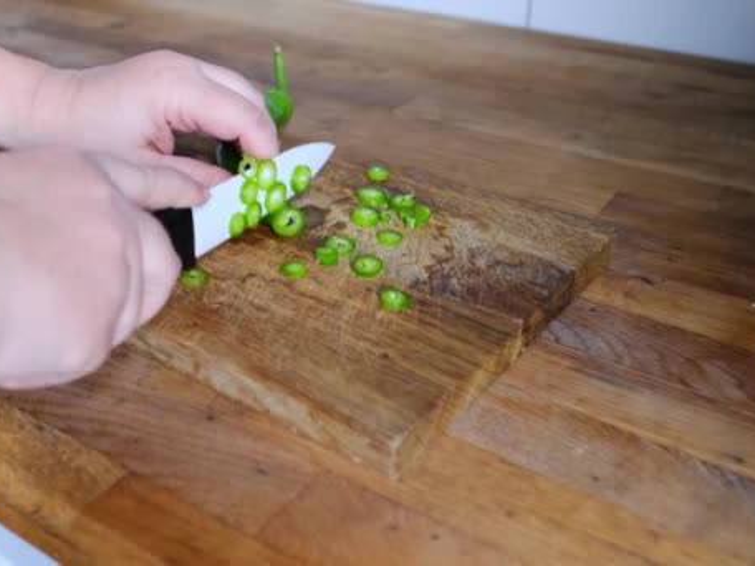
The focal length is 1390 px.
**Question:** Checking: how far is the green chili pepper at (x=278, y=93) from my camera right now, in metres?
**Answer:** Approximately 1.014 metres.

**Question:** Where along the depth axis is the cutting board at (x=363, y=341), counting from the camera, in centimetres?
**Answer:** Maybe 75.9 centimetres.

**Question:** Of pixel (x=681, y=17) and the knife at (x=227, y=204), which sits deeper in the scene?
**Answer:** Farther: pixel (x=681, y=17)

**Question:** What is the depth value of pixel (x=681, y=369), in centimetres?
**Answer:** The depth is 77.9 centimetres.

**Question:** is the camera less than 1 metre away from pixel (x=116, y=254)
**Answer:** yes

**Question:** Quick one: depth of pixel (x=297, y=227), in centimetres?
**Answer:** 84.3 centimetres.

